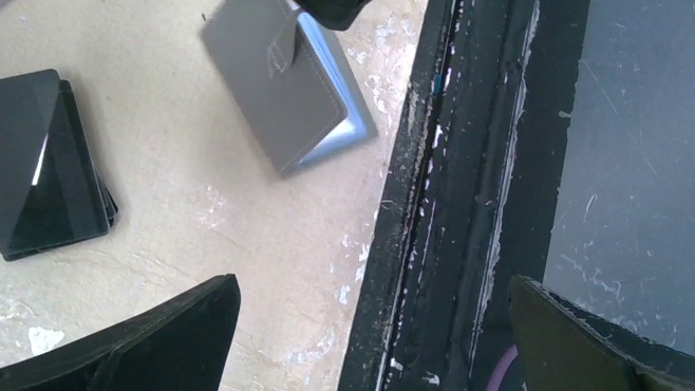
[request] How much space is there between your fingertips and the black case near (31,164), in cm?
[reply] 22.9 centimetres
